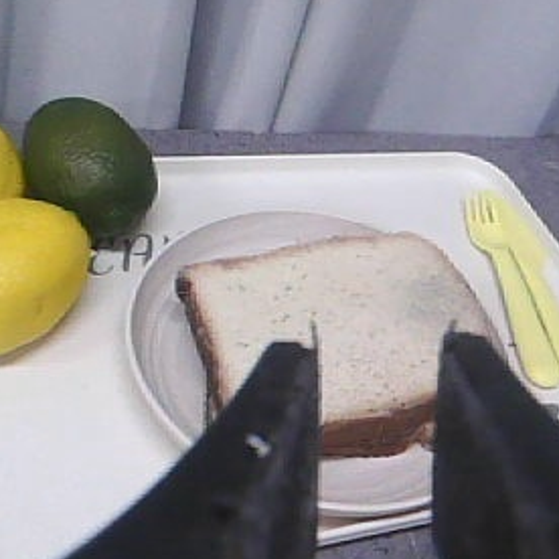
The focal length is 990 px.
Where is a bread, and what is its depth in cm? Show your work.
Position in the image: (379, 296)
Edge pixels: (322, 242), (362, 455)
Size in pixels = sqrt((362 - 322)^2 + (455 - 242)^2) = 217 px
Physical size: about 10.7 cm
Distance = focal length * physical size / size in pixels = 990 * 10.7 / 217 = 48.8 cm
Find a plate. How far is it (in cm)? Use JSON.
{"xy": [357, 487], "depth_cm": 45.7}
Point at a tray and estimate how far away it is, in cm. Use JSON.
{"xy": [45, 438], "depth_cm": 43.5}
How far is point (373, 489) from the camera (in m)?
0.46
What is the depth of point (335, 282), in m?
0.49
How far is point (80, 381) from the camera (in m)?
0.46
